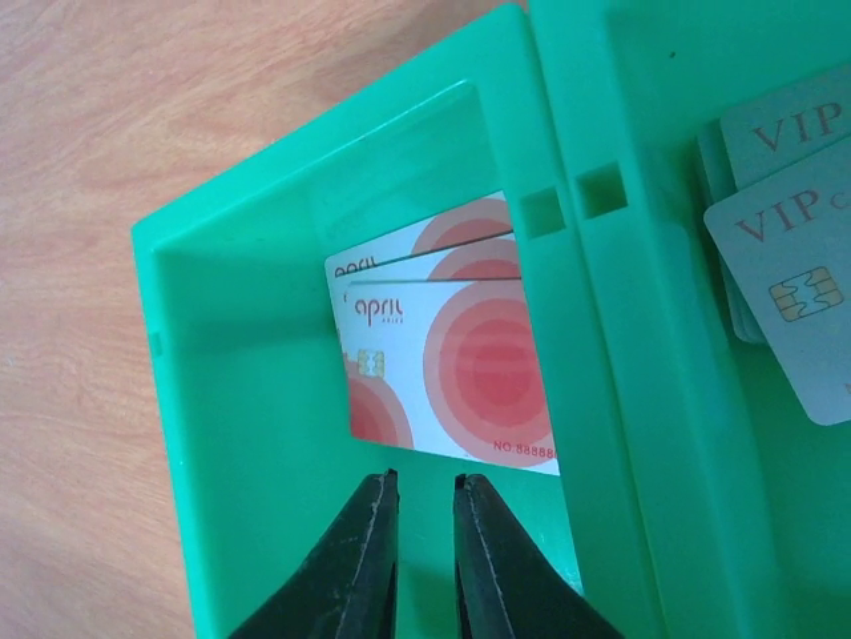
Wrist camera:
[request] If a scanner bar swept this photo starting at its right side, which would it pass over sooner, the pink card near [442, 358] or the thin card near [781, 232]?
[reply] The thin card
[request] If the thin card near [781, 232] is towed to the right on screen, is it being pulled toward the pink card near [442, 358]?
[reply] No
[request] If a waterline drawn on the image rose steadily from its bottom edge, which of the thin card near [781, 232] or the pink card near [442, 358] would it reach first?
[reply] The pink card
